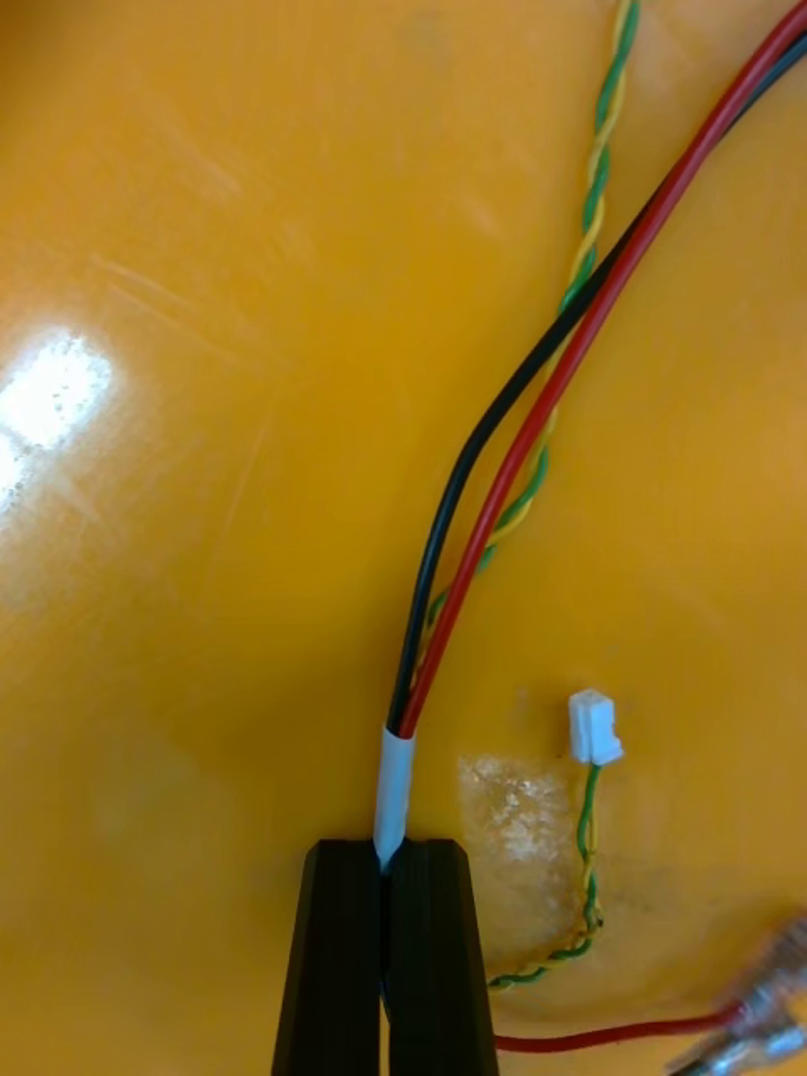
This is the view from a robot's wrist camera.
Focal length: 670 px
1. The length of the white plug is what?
~10 mm
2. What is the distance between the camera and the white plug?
~86 mm
